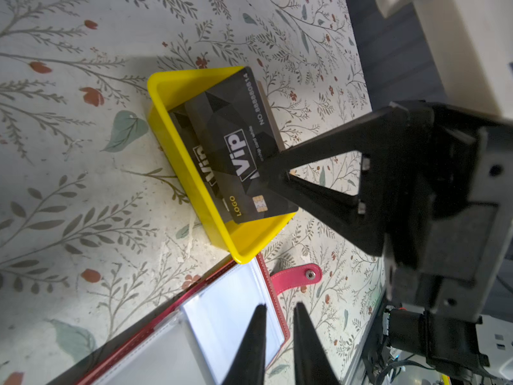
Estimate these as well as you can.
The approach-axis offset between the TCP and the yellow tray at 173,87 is 96 mm.
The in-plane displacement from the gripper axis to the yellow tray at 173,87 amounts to 68 mm left and 82 mm up.
